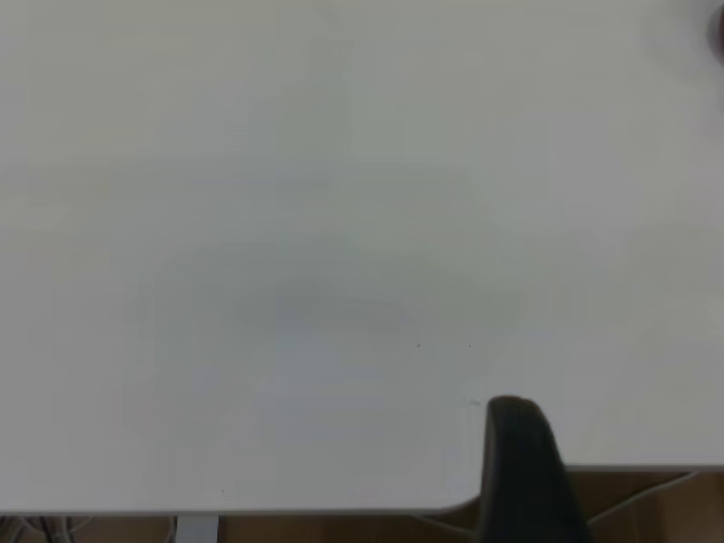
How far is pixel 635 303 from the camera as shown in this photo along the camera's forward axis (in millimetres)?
513

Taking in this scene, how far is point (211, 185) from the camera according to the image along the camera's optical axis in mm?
546

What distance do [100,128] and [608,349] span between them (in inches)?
14.84

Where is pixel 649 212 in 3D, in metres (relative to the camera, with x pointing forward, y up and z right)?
(0.543, 0.040, 0.196)

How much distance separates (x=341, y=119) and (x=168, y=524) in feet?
3.22

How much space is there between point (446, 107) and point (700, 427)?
27.5 cm

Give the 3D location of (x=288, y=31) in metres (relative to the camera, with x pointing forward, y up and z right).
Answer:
(0.607, 0.183, -0.056)

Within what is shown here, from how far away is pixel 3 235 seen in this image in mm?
525

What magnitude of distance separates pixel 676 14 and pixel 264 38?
1.051ft

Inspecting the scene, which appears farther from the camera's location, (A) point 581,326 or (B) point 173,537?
(B) point 173,537

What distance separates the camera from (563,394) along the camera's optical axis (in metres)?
0.48

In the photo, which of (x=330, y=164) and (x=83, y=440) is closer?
(x=83, y=440)

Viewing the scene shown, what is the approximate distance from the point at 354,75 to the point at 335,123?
4.6 cm

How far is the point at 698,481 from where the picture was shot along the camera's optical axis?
134.4 cm

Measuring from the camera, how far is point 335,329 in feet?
1.64

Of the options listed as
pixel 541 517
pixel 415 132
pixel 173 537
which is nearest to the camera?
pixel 541 517

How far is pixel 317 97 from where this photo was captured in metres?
0.58

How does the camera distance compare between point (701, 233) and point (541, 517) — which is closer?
point (541, 517)

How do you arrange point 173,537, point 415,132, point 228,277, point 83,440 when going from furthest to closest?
1. point 173,537
2. point 415,132
3. point 228,277
4. point 83,440

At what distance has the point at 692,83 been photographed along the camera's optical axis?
1.943 ft

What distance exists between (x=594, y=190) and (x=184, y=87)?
0.993 feet

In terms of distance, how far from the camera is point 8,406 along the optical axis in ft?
1.56

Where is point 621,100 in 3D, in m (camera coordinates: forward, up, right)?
(0.584, 0.126, 0.190)
